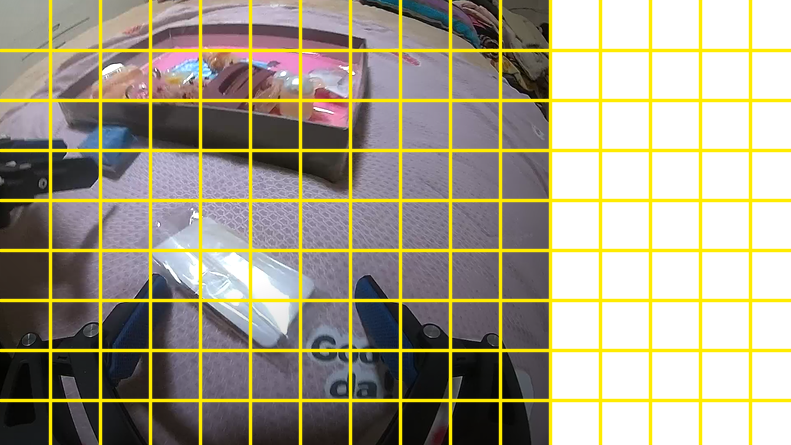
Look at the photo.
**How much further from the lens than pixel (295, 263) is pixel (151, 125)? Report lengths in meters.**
0.038 m

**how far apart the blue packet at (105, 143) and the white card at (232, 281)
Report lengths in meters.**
0.135 m

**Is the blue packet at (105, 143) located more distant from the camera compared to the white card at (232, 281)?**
yes

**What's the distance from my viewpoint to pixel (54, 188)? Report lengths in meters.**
0.092 m

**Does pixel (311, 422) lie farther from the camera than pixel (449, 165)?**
no

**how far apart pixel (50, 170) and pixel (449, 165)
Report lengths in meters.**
0.263 m

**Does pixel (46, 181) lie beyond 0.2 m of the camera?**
no

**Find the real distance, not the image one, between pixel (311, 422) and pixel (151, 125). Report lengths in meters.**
0.206 m

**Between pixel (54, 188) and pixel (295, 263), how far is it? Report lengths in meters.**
0.132 m

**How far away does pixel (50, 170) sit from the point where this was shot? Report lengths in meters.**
0.086 m

